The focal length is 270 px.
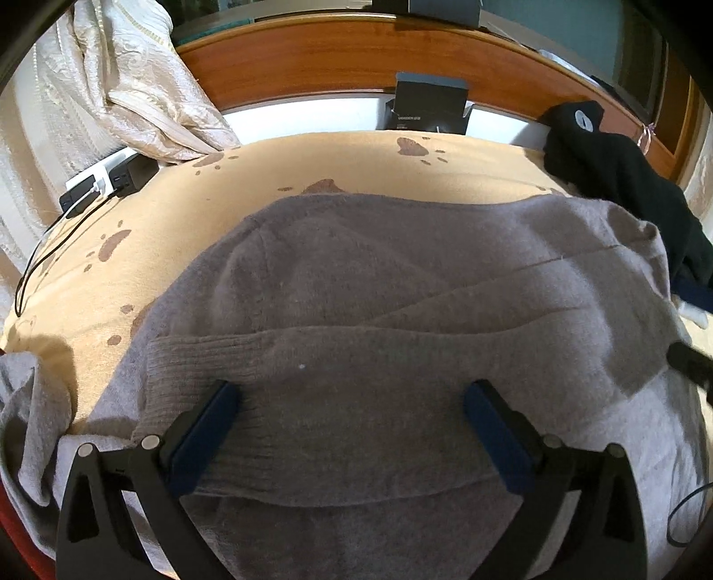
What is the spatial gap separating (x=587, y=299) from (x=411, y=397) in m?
0.143

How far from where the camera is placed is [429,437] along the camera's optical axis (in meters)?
0.094

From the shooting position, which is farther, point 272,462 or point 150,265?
point 150,265

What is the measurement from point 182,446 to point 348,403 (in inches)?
2.46

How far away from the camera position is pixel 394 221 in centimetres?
17.2

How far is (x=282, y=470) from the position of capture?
0.283 feet

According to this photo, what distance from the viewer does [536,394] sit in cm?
10.0

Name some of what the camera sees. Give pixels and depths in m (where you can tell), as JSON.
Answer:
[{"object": "grey knitted sweater", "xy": [401, 286], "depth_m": 0.134}, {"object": "curved wooden headboard", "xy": [334, 63]}, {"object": "tan paw-print bedspread", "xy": [357, 164], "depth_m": 0.236}]

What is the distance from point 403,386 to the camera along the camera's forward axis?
10.4 centimetres

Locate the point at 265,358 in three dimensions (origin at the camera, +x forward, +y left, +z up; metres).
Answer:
(0.108, 0.036, -0.023)

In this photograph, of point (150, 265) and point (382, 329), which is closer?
point (382, 329)

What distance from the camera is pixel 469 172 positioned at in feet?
0.779

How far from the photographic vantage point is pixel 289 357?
0.108m

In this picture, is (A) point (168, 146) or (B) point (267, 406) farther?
(A) point (168, 146)

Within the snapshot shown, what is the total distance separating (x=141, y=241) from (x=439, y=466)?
0.869 feet

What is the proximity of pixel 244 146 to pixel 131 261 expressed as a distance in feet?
0.639

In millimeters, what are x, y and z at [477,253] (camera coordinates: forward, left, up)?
(158, -80, 32)

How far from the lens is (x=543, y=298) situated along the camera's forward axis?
0.132m
